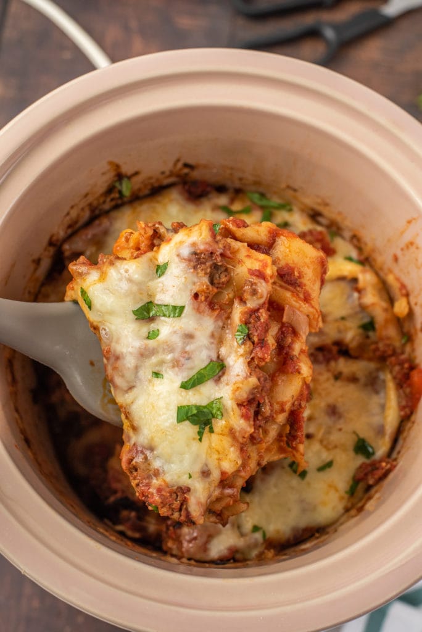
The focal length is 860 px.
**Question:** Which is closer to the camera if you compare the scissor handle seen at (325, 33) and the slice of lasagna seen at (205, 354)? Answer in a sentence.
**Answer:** Out of the scissor handle seen at (325, 33) and the slice of lasagna seen at (205, 354), closest to the camera is the slice of lasagna.

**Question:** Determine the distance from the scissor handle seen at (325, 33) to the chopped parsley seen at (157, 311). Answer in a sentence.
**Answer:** The vector from the scissor handle seen at (325, 33) to the chopped parsley seen at (157, 311) has a length of 0.254 m.

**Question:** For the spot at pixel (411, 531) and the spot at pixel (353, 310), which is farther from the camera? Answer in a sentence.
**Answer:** Comparing the spot at pixel (411, 531) with the spot at pixel (353, 310), the object at greater depth is the spot at pixel (353, 310).

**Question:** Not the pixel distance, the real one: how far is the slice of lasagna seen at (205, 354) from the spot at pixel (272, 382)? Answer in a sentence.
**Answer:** Between the slice of lasagna seen at (205, 354) and the spot at pixel (272, 382), the distance is 0.031 m.

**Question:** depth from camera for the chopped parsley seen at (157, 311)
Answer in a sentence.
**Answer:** From the viewpoint of this photo, the chopped parsley seen at (157, 311) is 0.334 m away.

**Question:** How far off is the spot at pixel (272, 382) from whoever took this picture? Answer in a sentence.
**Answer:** The spot at pixel (272, 382) appears at a camera distance of 0.341 m.

